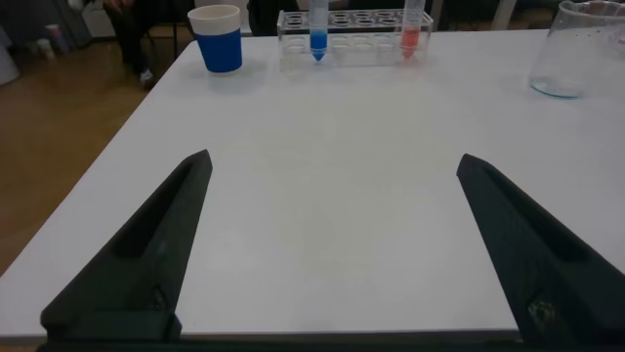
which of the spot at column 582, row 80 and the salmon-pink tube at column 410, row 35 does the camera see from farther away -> The salmon-pink tube at column 410, row 35
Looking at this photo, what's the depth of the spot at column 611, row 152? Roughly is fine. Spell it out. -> Thirty-four centimetres
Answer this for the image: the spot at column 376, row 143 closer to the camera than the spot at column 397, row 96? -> Yes
